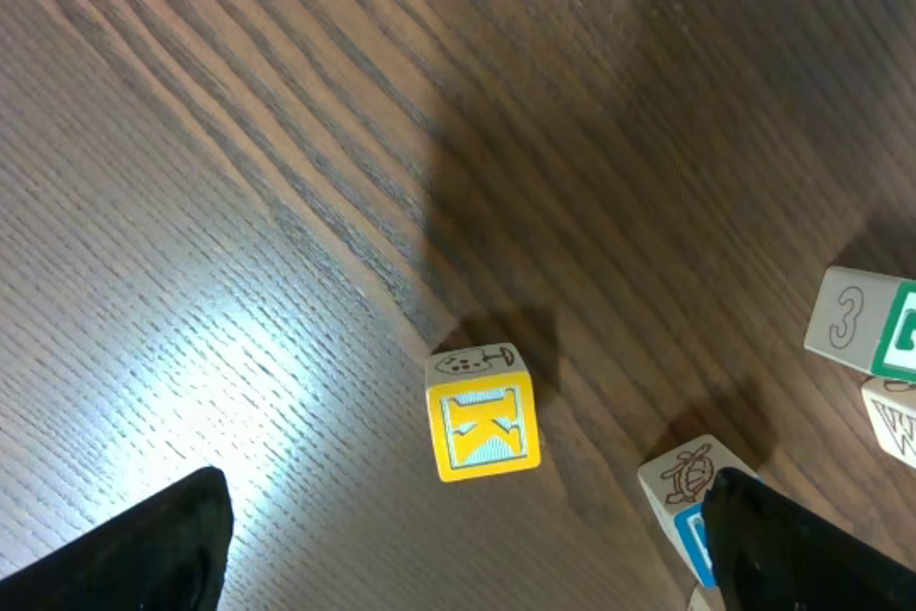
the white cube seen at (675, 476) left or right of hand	right
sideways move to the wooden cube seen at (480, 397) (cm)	right by 0.6
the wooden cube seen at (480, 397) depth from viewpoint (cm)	15.4
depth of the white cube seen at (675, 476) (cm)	18.3
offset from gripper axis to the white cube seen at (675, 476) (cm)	right by 7.2, down by 5.9
